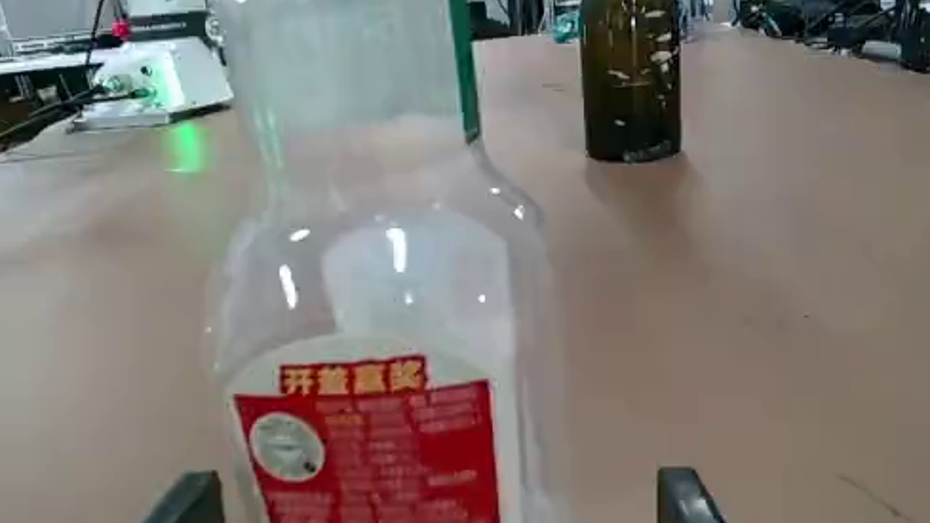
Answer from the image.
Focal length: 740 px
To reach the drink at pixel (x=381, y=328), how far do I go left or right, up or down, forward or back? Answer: 0.7 centimeters left / 4.2 centimeters up / 3.9 centimeters back
